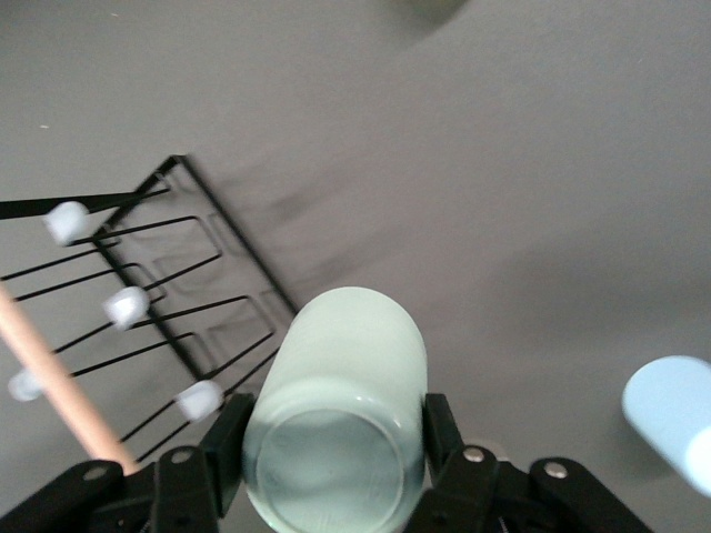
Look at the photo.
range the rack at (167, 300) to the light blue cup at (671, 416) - 43 cm.
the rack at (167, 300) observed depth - 42 cm.
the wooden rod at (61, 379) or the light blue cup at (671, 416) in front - The wooden rod.
